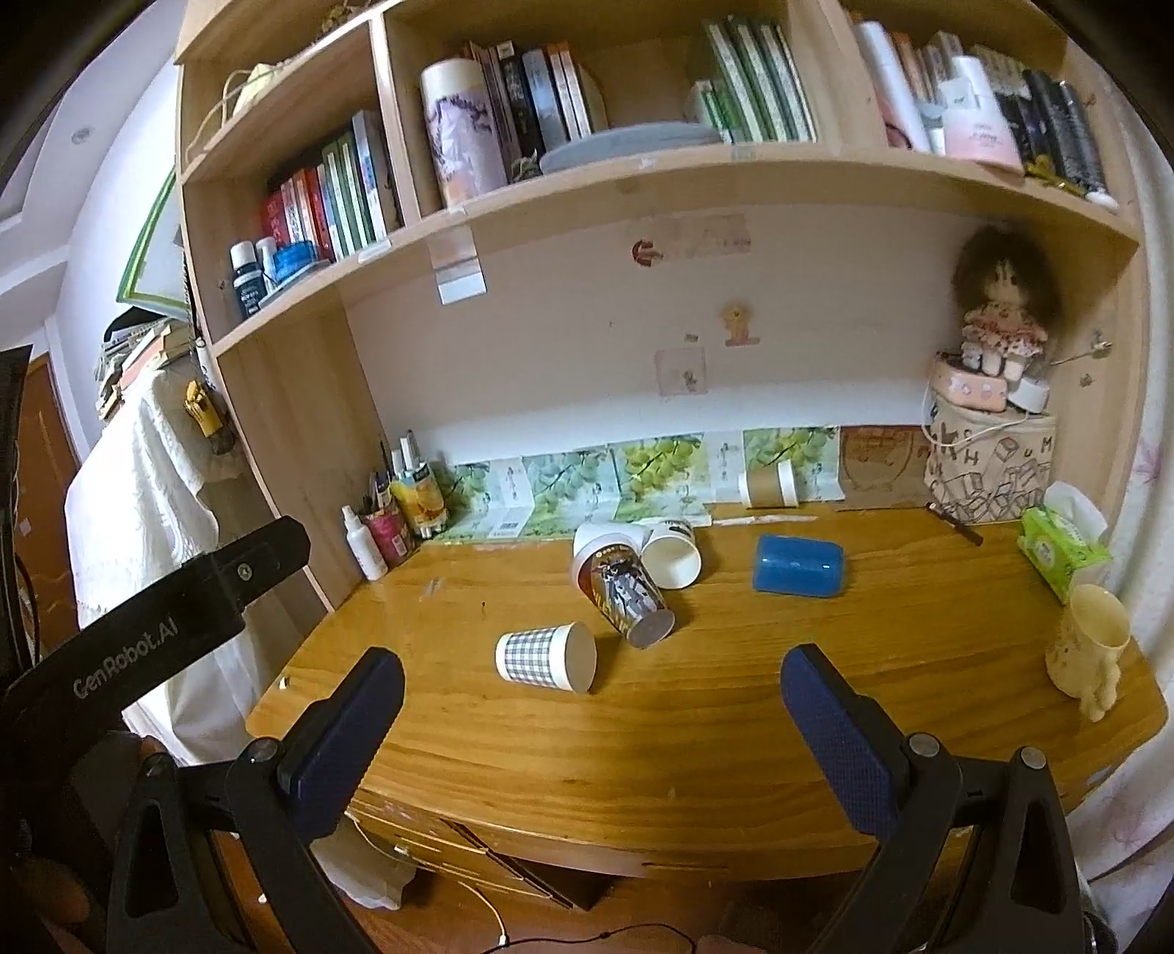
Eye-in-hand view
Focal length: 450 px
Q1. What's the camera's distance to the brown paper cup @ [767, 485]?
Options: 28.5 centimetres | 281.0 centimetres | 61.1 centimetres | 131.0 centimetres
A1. 61.1 centimetres

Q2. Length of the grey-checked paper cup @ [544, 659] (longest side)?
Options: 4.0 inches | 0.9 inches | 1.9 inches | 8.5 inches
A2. 4.0 inches

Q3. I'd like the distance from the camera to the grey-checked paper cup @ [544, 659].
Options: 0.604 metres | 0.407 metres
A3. 0.407 metres

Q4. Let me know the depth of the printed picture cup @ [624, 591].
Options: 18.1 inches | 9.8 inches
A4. 18.1 inches

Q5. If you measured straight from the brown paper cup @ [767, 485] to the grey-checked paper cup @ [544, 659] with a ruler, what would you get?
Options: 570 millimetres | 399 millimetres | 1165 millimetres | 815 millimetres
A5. 399 millimetres

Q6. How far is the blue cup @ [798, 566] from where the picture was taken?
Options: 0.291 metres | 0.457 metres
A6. 0.457 metres

